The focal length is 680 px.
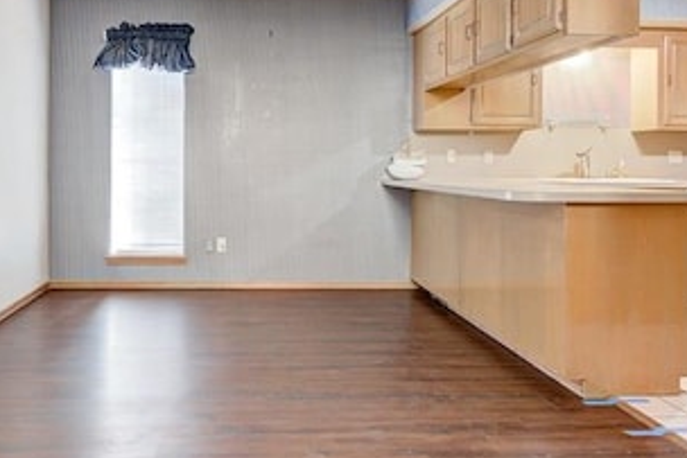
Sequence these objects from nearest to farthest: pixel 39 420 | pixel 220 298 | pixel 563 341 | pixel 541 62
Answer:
pixel 39 420 → pixel 563 341 → pixel 541 62 → pixel 220 298

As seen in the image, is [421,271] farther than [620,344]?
Yes

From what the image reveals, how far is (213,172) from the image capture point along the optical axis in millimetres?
5766

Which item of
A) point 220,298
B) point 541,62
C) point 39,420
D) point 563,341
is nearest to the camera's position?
point 39,420

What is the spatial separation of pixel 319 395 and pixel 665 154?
4.39m

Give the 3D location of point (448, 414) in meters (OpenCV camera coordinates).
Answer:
(0.43, 0.79, 3.14)

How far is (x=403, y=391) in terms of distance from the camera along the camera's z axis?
3403mm

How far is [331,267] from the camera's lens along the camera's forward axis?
19.7ft

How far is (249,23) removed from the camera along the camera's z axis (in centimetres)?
570

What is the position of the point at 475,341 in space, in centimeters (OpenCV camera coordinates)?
(78, 68, 444)

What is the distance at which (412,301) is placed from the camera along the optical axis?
5.68 metres

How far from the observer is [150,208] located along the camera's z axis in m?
5.75

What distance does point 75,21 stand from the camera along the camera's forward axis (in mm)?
5445

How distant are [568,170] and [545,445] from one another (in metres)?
3.72

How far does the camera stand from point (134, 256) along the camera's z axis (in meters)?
5.73

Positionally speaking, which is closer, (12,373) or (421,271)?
(12,373)

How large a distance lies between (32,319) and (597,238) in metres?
3.57

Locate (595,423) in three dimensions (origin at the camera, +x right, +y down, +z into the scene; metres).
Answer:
(1.03, 0.80, 3.13)

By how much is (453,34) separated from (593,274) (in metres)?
2.27

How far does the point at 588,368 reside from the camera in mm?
3380

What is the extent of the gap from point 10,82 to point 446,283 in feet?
11.3

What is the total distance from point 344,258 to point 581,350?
9.50 feet

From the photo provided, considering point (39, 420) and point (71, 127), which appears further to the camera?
point (71, 127)
